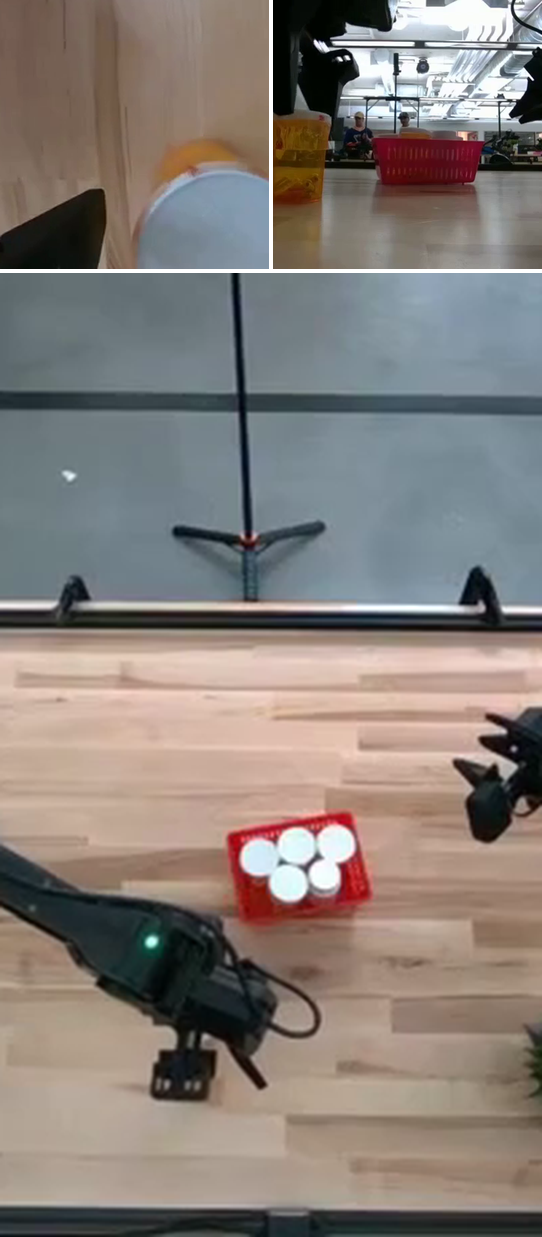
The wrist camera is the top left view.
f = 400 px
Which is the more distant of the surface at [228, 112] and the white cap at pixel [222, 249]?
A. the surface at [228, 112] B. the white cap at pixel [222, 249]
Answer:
A
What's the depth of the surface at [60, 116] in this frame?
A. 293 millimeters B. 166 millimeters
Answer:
B
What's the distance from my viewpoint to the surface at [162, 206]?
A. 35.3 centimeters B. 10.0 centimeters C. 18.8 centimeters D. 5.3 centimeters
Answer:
B
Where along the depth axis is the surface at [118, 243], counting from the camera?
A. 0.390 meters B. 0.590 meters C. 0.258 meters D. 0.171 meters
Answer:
D
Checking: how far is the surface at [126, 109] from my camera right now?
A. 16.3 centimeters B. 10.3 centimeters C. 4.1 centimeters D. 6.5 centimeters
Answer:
A
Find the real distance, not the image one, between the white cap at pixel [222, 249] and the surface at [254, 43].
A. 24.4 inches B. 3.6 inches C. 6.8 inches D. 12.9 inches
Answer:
B
